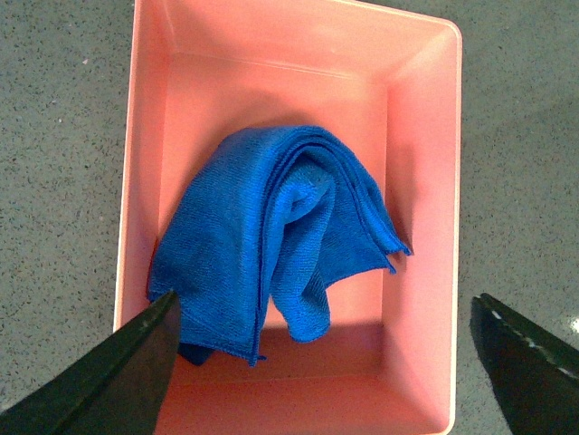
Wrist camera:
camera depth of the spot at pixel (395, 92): 36.3 centimeters.
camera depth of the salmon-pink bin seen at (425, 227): 31.3 centimeters.
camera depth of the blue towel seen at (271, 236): 26.9 centimeters.
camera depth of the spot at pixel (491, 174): 41.9 centimeters.
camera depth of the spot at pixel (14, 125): 30.5 centimeters.
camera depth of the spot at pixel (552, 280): 43.2 centimeters.
